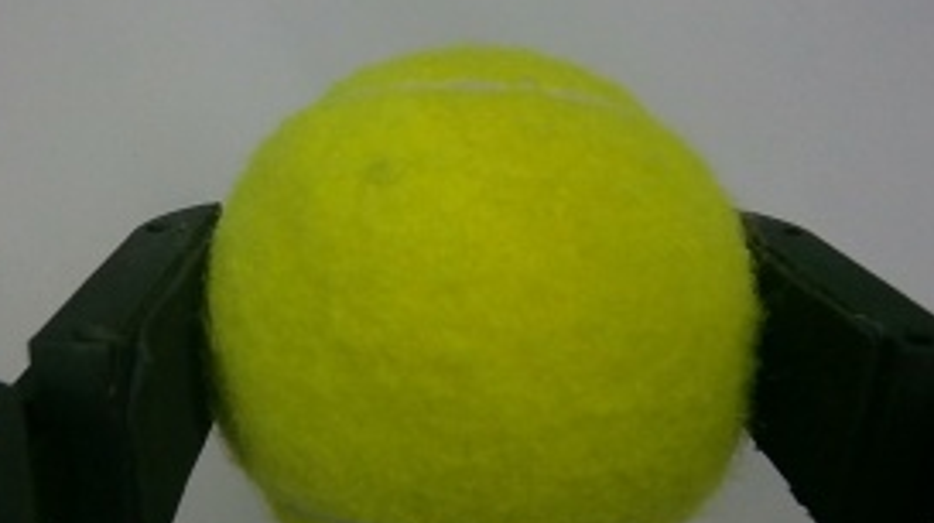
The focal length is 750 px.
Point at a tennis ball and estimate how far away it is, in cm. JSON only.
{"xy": [480, 302], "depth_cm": 6.8}
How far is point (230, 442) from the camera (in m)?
0.08
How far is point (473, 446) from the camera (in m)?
0.07
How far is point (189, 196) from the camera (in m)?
0.17
